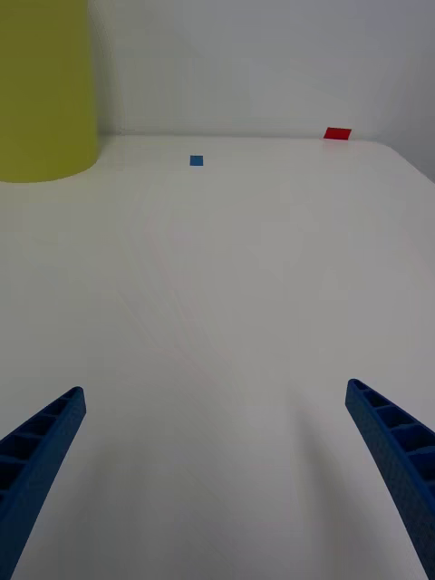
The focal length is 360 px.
Operator: Between point column 201, row 152 and point column 26, row 152, how far is it (mm)? No need to be exact.
Robot: A straight line from point column 26, row 152 to point column 201, row 152 would be 243 mm long.
Operator: Work out how far point column 50, row 561 is from point column 123, row 54. [mm] No need to be exact.
Robot: From point column 50, row 561 to point column 123, row 54 it is 583 mm.
Operator: Distance of point column 158, row 100 from the lens (mm)? No need to be exact.
Robot: By my estimate, point column 158, row 100 is 553 mm from the camera.
Operator: Which is the closer of the two, point column 50, row 561 or point column 201, row 152?
Robot: Of point column 50, row 561 and point column 201, row 152, the shallower in depth is point column 50, row 561.
Operator: Please report how much more distance separates the camera from point column 316, row 110 than from point column 26, row 152. [mm] No need to be exact.
Robot: The depth of point column 316, row 110 exceeds that of point column 26, row 152 by 176 mm.
